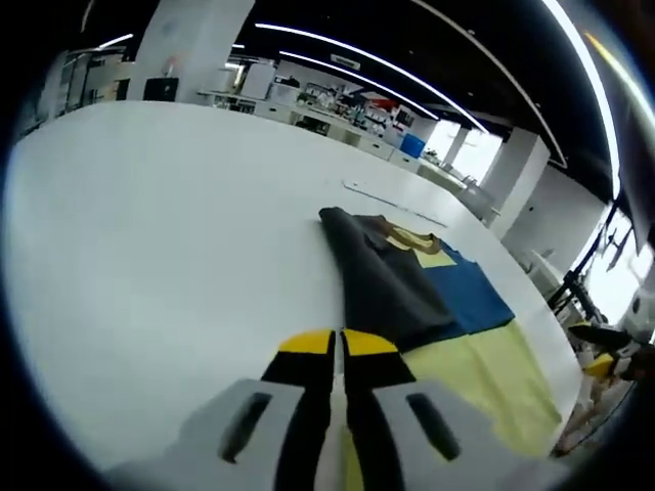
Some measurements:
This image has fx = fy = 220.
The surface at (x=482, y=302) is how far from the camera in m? 0.27 metres
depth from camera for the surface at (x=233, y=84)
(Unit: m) 1.78 metres
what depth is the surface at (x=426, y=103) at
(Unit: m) 5.20 metres
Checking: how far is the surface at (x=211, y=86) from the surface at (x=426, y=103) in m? 5.99 metres
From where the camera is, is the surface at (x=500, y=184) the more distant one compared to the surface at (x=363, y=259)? yep
